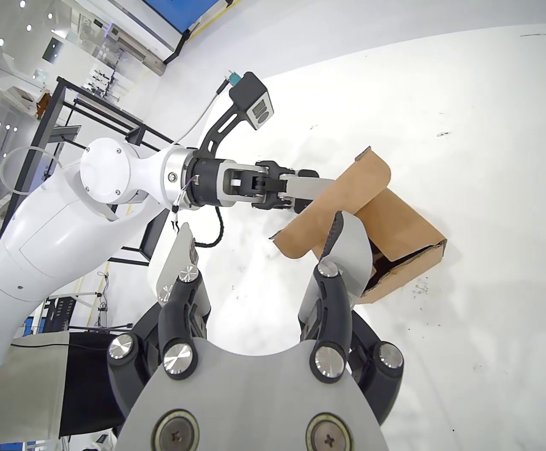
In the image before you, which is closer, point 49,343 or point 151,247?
point 49,343

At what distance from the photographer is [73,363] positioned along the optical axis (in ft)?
1.950

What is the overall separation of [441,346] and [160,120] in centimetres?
319.5

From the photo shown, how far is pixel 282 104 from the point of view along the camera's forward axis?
1.303 ft

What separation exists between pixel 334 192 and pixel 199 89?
2.585m

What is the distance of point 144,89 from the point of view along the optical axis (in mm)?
3320

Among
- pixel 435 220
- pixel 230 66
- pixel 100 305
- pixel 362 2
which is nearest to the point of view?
pixel 435 220

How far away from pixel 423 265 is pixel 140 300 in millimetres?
2243

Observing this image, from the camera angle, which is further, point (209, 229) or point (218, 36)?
point (218, 36)

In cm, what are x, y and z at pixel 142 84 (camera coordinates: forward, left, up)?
(332.4, 195.4, 225.3)

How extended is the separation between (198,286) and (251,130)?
0.419 m

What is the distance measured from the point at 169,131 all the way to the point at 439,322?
2.724m

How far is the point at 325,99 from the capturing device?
0.330 m

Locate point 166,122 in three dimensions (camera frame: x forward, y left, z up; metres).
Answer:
(2.488, 1.149, 1.191)

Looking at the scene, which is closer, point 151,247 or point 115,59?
point 151,247

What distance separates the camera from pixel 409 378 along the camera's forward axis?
0.578 feet

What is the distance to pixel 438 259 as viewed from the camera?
169mm

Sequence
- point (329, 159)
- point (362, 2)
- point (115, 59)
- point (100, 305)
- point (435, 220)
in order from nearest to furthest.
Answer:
point (435, 220) → point (329, 159) → point (362, 2) → point (100, 305) → point (115, 59)

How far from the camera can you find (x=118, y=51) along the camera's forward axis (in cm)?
296.0

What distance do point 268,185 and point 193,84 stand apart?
9.138 ft

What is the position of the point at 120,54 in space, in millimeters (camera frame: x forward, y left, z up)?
(3019, 2155, 2571)

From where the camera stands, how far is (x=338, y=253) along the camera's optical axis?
0.091 meters

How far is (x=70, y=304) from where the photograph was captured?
218.5 cm
